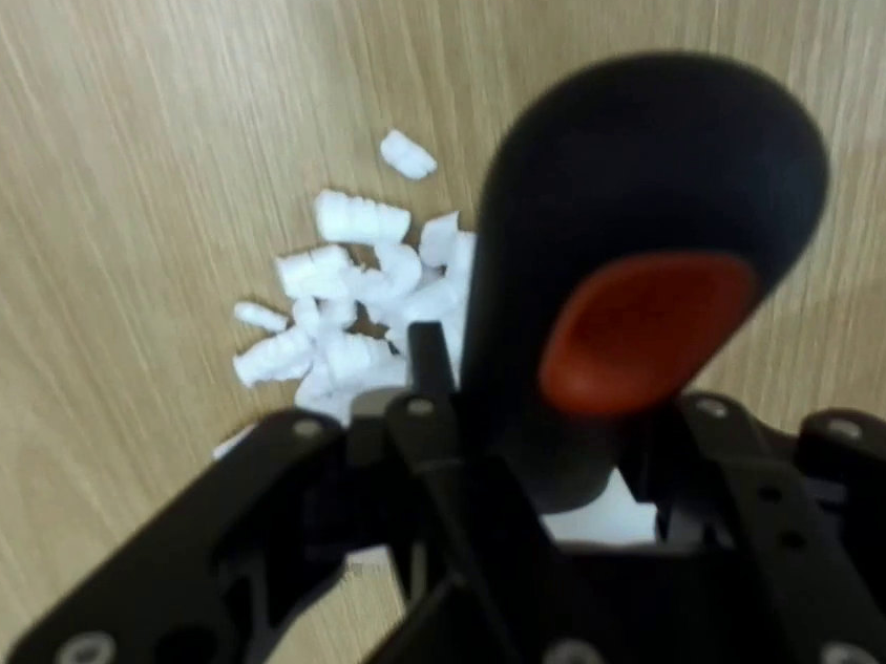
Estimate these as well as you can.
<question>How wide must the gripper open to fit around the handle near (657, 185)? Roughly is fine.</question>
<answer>0.04 m</answer>
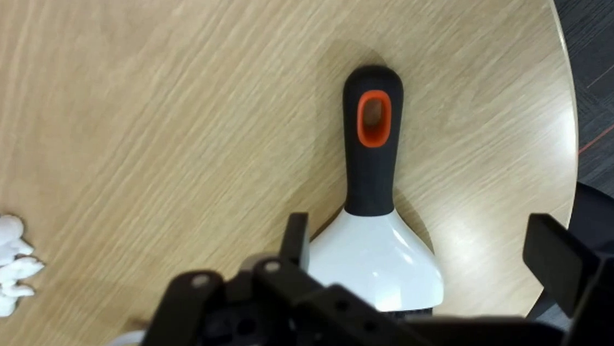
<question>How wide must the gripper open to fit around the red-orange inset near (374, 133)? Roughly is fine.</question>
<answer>0.02 m</answer>
